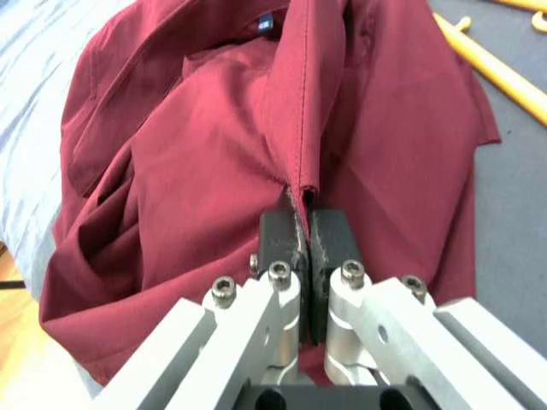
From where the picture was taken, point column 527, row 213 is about 17.3 centimeters away.
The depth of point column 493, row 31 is 23.8 centimeters.
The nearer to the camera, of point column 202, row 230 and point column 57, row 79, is point column 202, row 230.
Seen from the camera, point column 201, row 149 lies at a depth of 18.2 centimeters.
